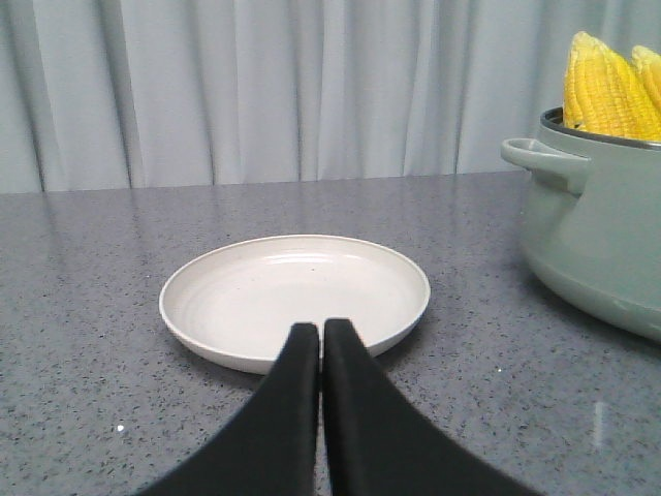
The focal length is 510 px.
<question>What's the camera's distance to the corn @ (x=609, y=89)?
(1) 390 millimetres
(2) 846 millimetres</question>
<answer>(1) 390 millimetres</answer>
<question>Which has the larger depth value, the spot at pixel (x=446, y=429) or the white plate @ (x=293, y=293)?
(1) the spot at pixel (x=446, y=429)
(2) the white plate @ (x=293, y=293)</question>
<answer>(2) the white plate @ (x=293, y=293)</answer>
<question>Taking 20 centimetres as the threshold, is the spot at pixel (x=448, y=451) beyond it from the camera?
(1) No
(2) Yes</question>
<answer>(1) No</answer>
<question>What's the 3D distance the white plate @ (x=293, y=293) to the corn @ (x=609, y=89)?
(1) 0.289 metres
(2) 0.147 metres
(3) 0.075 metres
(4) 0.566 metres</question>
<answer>(1) 0.289 metres</answer>
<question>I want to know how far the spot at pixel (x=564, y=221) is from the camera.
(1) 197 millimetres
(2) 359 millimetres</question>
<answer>(2) 359 millimetres</answer>
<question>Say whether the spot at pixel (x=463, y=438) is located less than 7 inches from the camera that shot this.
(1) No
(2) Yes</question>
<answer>(1) No</answer>
